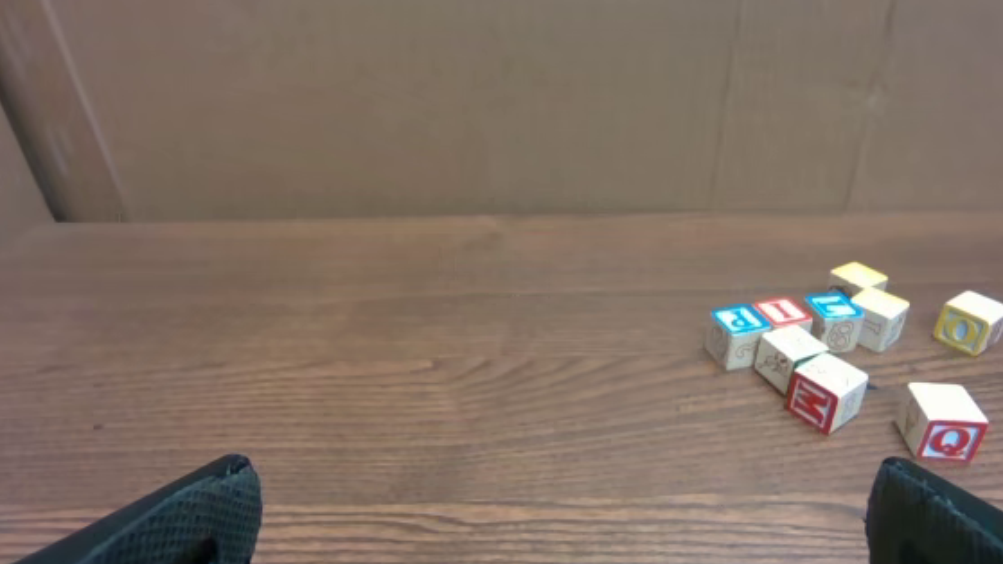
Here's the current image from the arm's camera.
Operator: Confirm or deny: the pale wooden block at pixel x=827, y=383 is wider than 2 centimetres.
Robot: Yes.
Operator: Which is closer: the yellow cube at pixel x=975, y=317, the pale wooden block at pixel x=827, y=383?
Robot: The pale wooden block.
